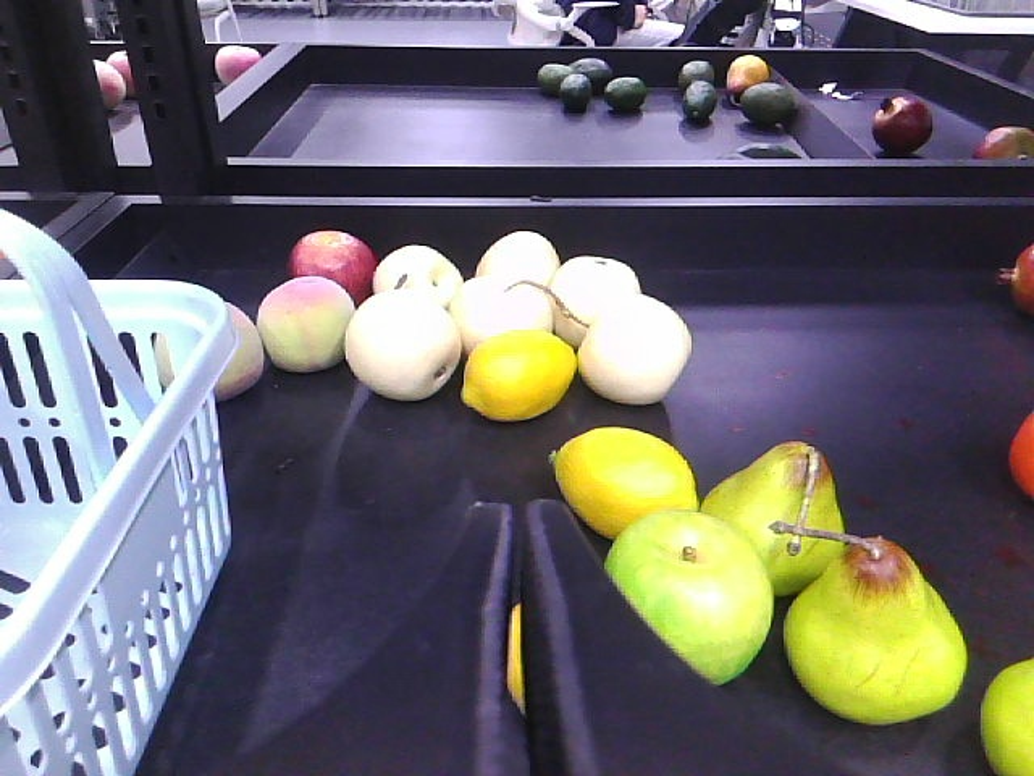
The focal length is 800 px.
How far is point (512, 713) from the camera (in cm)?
10.2
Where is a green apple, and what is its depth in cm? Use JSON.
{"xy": [684, 566], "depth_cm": 37.3}
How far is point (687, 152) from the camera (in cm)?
118.4
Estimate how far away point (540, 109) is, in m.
1.386
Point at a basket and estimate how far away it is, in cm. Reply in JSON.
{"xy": [113, 489], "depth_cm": 28.1}
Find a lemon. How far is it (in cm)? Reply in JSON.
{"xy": [619, 476], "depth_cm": 45.3}
